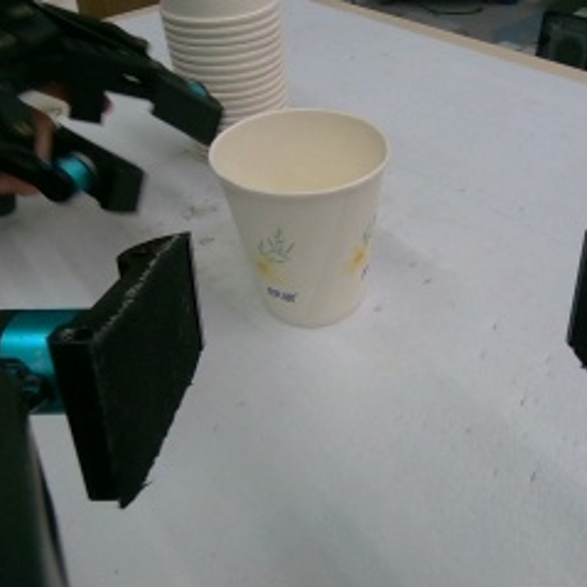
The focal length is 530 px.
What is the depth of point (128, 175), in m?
0.224
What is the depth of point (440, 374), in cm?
23.2
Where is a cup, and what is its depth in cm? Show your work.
Pixel: (298, 158)
Edge pixels: (298, 109), (298, 325)
Size in the image = 325 - 109 = 216 px
Physical size ≈ 9.9 cm
Distance from the camera = focal length · physical size / size in the image = 530 · 9.9 / 216 = 24.3 cm
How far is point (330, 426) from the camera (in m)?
0.216
